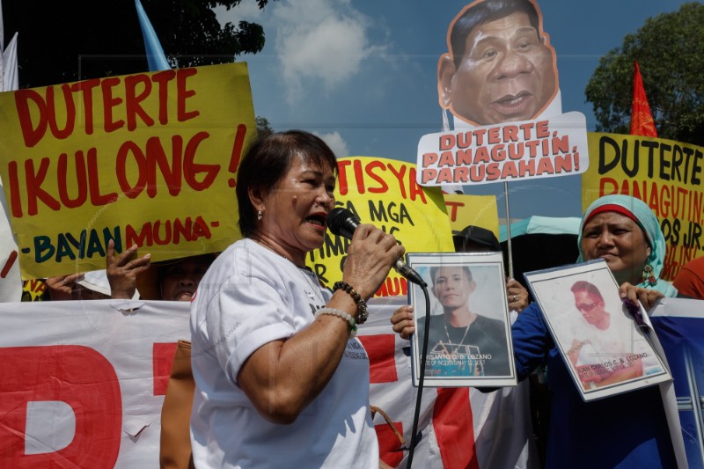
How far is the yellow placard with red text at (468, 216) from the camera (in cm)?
360.5
